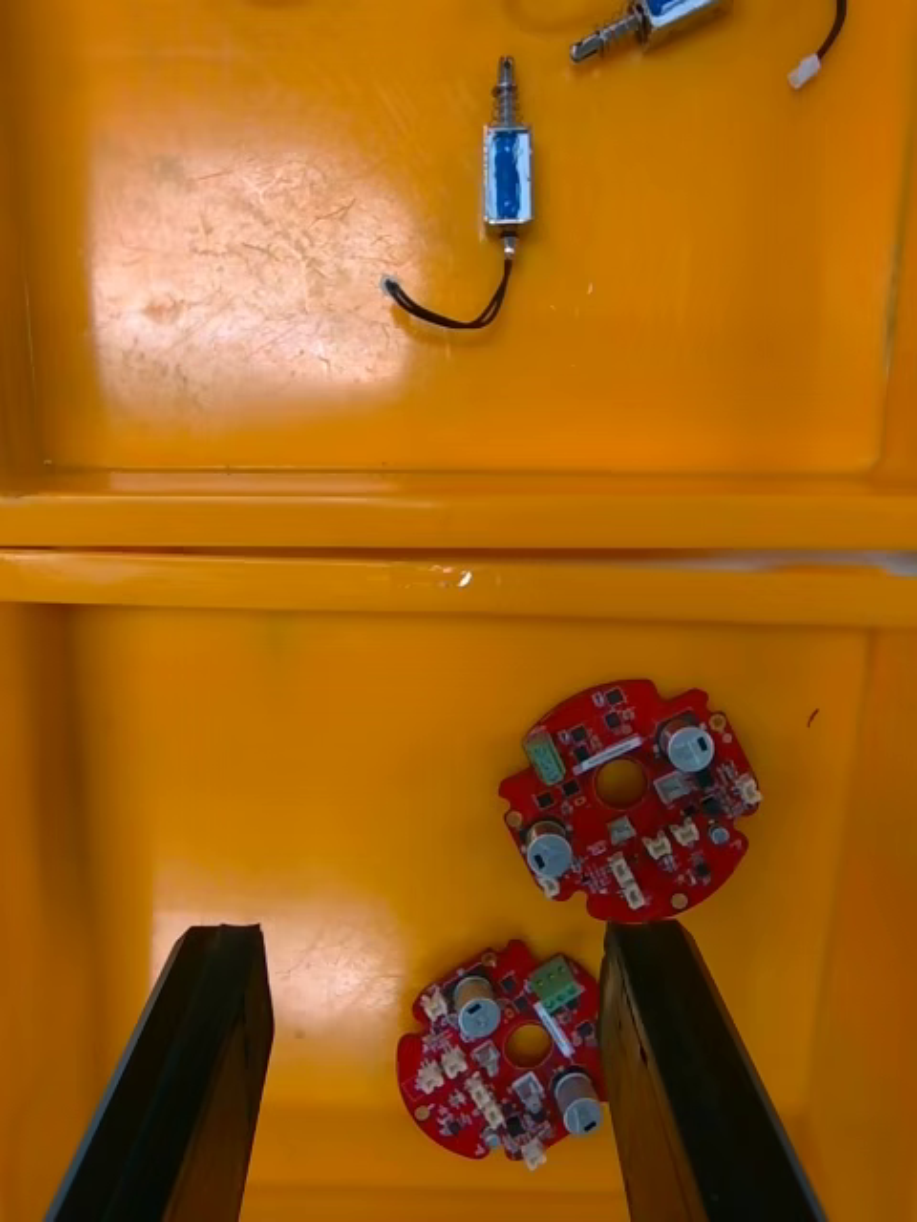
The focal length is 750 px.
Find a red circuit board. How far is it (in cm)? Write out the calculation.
Position in the image: (679, 842)
Edge pixels: (524, 856), (739, 748)
Size in pixels = √((739 − 524)² + (856 − 748)²) = 241 px
Real size ≈ 8.9 cm
Depth = focal length × real size / size in pixels = 750 × 8.9 / 241 = 27.7 cm
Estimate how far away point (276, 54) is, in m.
0.244
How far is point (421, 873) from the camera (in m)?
0.294
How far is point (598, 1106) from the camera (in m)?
0.289
